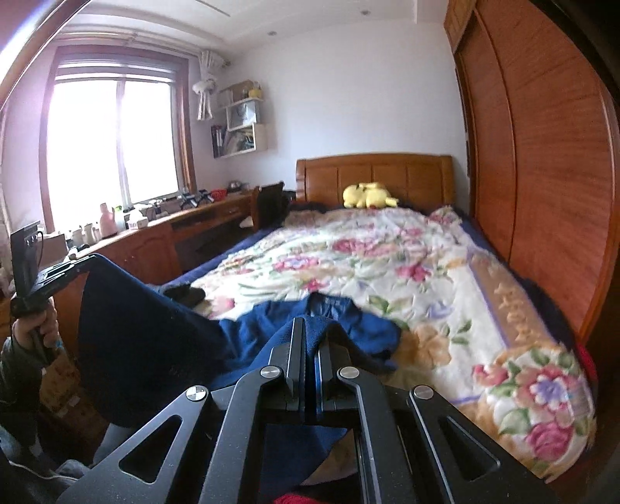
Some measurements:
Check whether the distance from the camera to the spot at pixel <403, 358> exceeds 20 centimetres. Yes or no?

yes

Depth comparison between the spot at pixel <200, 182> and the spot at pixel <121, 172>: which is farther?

the spot at pixel <200, 182>

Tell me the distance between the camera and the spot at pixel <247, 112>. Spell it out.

one hundred ninety-three centimetres

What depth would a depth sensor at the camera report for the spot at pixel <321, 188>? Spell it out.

two hundred five centimetres

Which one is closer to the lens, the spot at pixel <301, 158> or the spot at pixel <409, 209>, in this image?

the spot at pixel <409, 209>

